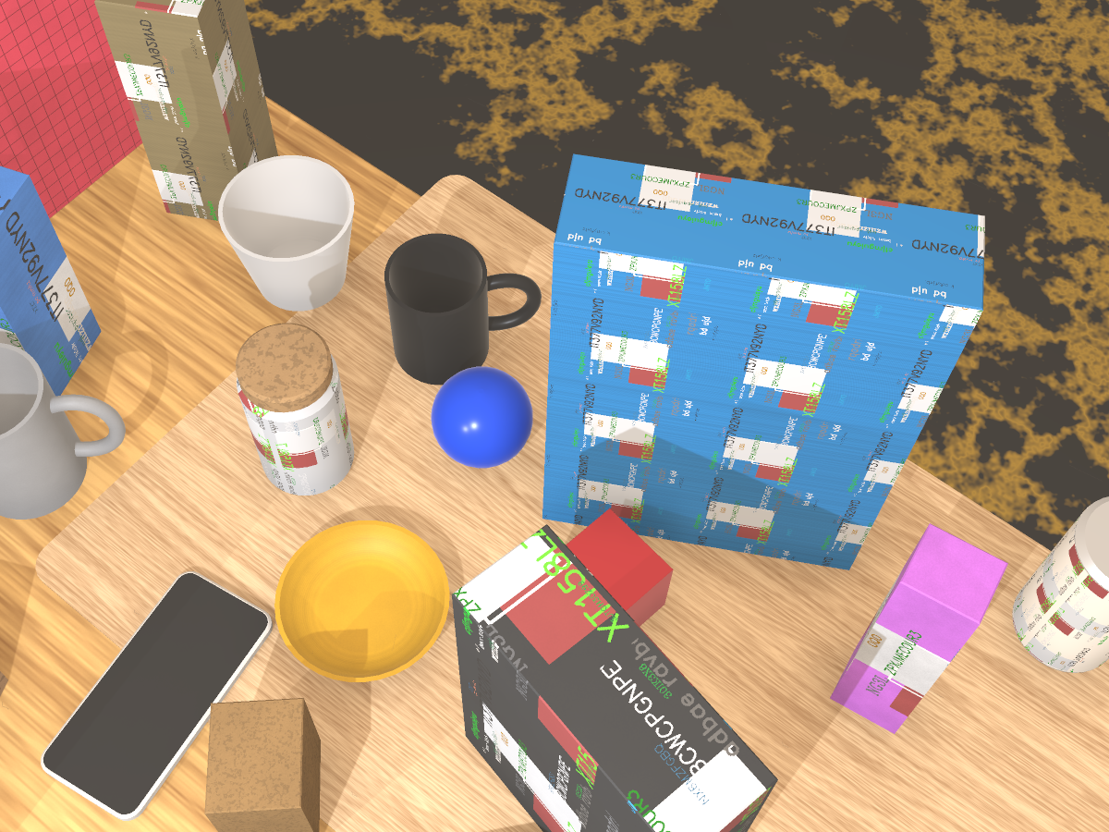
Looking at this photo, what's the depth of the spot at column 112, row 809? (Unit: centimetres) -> 80.2 centimeters.
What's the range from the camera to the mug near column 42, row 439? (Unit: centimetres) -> 85.1 centimeters.
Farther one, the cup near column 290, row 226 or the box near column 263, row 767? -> The cup.
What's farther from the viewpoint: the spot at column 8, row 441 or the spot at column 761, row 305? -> The spot at column 8, row 441.
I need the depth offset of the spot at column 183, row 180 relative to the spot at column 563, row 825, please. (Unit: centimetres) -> 24.4 centimeters.
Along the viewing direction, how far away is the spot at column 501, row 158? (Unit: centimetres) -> 187.4 centimeters.
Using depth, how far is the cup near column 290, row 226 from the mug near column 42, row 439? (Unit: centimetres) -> 24.9 centimeters.
